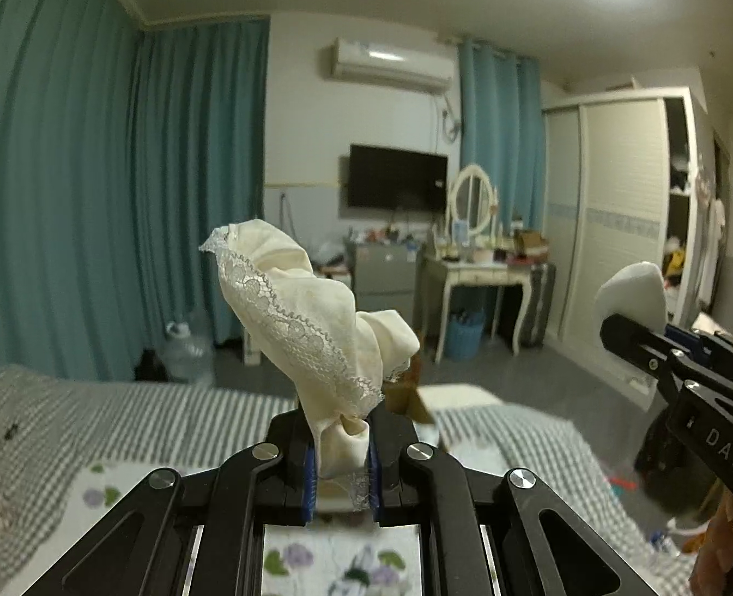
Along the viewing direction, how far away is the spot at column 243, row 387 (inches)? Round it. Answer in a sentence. From where the picture was taken, the spot at column 243, row 387 is about 73 in away.
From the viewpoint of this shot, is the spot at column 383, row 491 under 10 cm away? yes
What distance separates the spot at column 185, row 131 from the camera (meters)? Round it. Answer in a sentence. The spot at column 185, row 131 is at a depth of 1.80 m.
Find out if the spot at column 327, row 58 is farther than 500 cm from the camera no
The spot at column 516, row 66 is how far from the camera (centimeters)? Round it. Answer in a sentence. Relative to the camera, the spot at column 516, row 66 sits at a depth of 219 cm.
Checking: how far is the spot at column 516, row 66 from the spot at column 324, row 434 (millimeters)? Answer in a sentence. The vector from the spot at column 516, row 66 to the spot at column 324, row 434 has a length of 3217 mm.
